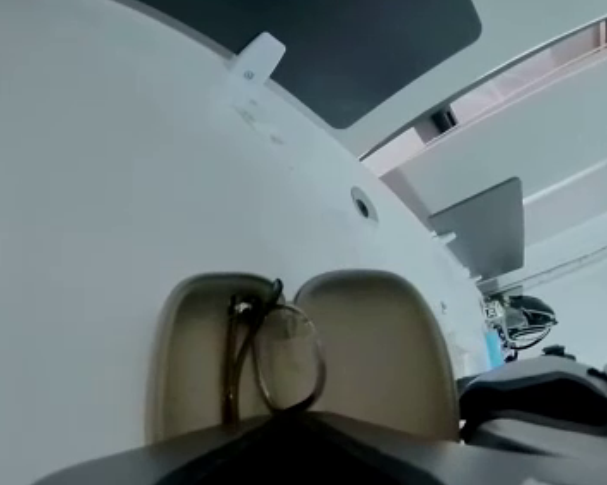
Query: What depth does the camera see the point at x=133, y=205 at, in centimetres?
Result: ~13.1cm
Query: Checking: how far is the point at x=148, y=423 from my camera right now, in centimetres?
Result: ~8.5cm
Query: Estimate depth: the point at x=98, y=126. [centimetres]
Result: ~13.3cm
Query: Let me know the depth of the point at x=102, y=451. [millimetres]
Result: ~66mm
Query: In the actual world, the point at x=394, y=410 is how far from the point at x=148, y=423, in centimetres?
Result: ~12.2cm
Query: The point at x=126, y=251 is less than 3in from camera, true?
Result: no
